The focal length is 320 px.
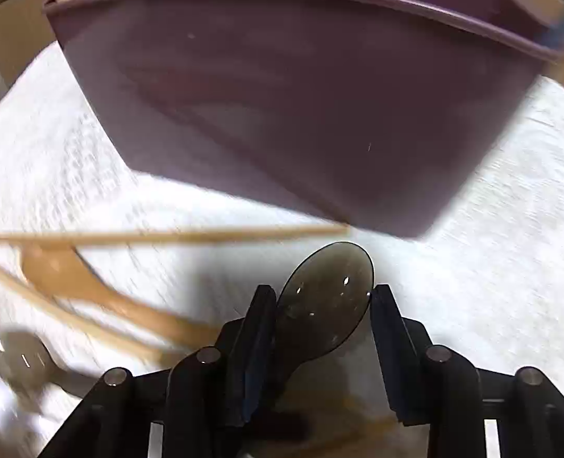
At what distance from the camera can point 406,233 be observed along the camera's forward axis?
0.142m

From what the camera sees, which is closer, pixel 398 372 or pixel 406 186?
pixel 398 372

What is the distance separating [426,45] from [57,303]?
0.614 feet

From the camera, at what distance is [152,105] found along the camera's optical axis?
0.381 feet

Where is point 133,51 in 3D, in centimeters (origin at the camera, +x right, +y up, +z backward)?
(-5.4, 6.0, -9.1)

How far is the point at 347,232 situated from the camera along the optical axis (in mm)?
147

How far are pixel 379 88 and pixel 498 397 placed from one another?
0.091 metres

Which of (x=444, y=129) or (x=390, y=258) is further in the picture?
(x=390, y=258)

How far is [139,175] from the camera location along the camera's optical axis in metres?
0.171

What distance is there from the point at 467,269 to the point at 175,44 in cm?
15.4

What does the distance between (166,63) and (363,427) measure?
15.3cm

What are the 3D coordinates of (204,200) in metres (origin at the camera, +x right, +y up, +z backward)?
(-0.040, 0.014, -0.160)

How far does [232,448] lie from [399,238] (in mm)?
121

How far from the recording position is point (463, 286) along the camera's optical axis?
131mm

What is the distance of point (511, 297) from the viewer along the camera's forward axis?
0.411ft

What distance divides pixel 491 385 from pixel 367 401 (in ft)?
0.194

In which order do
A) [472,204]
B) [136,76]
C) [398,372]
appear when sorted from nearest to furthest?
[398,372] → [136,76] → [472,204]

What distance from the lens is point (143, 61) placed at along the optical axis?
0.095m

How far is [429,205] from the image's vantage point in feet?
0.389

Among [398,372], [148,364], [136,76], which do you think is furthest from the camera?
[148,364]

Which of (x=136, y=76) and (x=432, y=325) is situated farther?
(x=432, y=325)

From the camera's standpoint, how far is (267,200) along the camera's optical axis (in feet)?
0.504

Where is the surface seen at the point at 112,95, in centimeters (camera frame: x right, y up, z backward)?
(-7.6, 5.6, -11.8)
